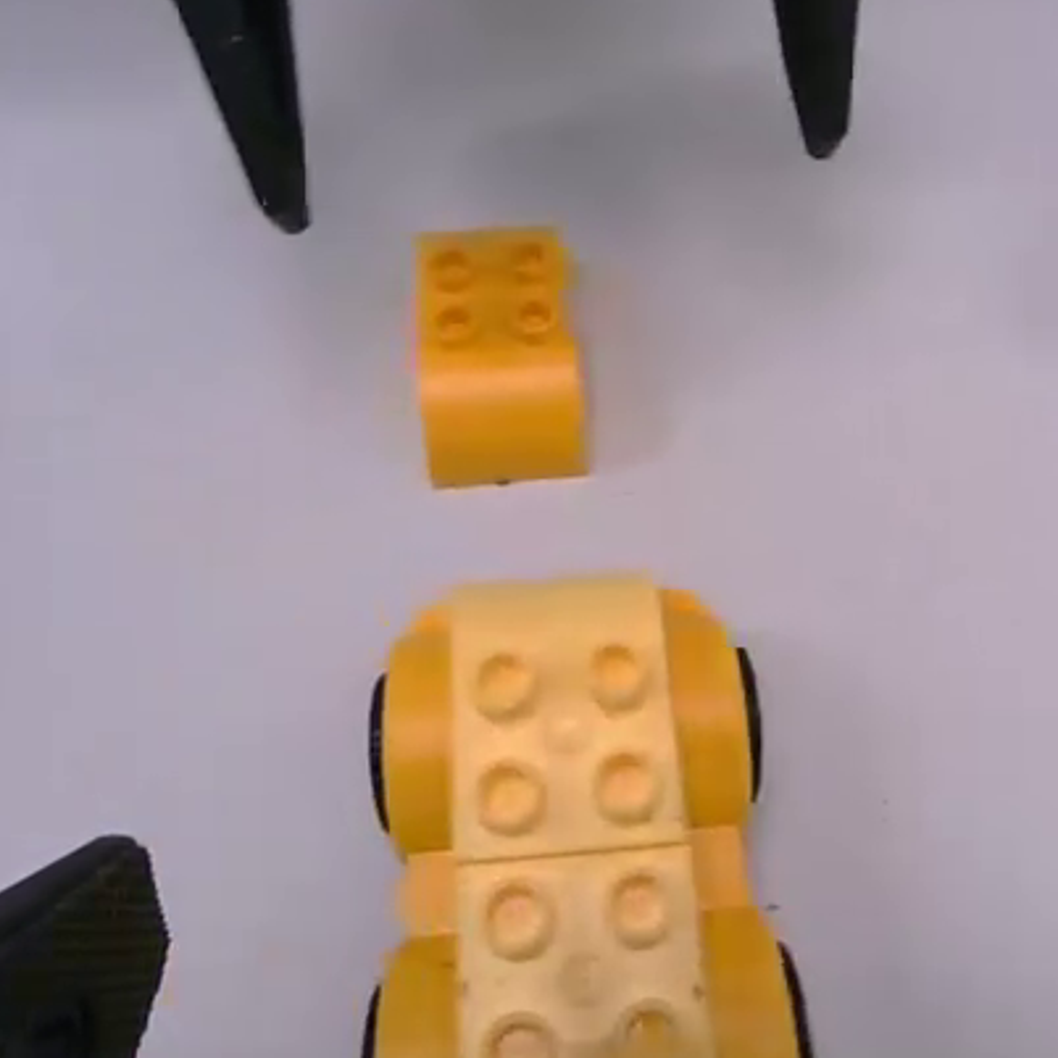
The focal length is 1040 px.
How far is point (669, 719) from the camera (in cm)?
14.6
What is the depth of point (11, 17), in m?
0.288
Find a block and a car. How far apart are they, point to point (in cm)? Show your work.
Block: pixel (503, 372), depth ≈ 20.2 cm
Car: pixel (577, 869), depth ≈ 13.6 cm
Gap across the image ≈ 7.7 cm
Depth gap = 20.2 - 13.6 = 6.6 cm
Straight-line distance = sqrt(gap across the image^2 + depth gap^2) = sqrt(7.7^2 + 6.6^2) = 10.1 cm
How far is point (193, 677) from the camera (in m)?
0.190
